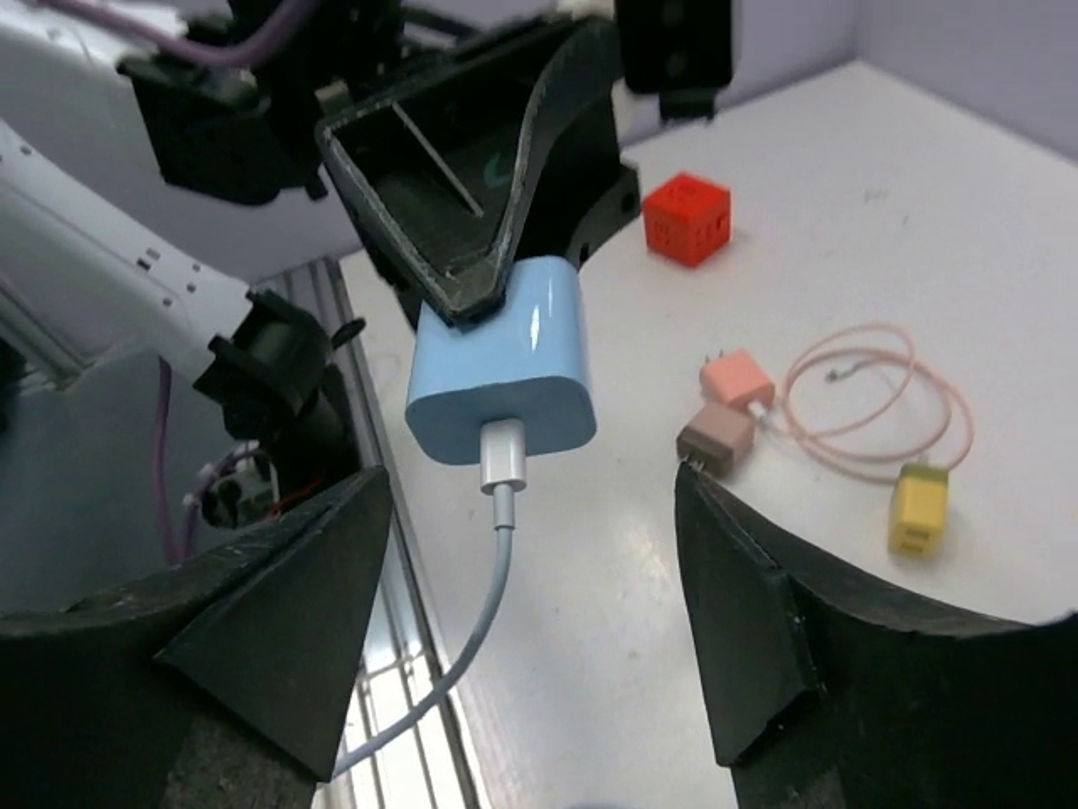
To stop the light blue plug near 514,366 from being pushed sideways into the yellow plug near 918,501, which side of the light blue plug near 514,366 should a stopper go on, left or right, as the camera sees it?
right

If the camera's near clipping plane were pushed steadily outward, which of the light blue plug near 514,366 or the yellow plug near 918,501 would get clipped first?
the light blue plug

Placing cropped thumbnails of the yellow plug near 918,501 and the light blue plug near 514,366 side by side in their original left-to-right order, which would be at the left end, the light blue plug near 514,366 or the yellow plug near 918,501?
the light blue plug

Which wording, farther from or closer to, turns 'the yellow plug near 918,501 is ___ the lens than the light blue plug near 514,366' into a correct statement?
farther from

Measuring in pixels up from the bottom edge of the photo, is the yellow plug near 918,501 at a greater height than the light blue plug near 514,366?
no

